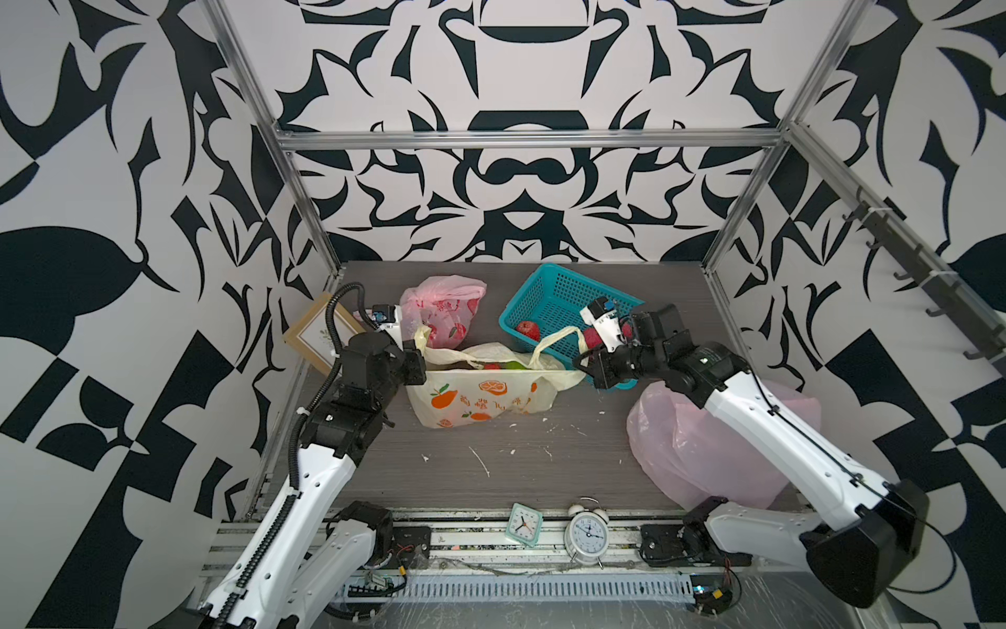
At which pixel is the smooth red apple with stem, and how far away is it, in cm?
(525, 327), 100.9 cm
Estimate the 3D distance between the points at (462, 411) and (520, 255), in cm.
58.8
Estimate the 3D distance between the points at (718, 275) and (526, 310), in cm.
66.2
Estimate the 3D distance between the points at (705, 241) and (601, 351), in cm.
77.0
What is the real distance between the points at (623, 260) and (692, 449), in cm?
71.0
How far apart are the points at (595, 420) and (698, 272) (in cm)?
62.3
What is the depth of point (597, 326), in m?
0.68
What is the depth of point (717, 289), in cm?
124.3
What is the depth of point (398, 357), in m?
0.66
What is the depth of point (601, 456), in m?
0.87
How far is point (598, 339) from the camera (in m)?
0.67
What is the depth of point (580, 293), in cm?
108.4
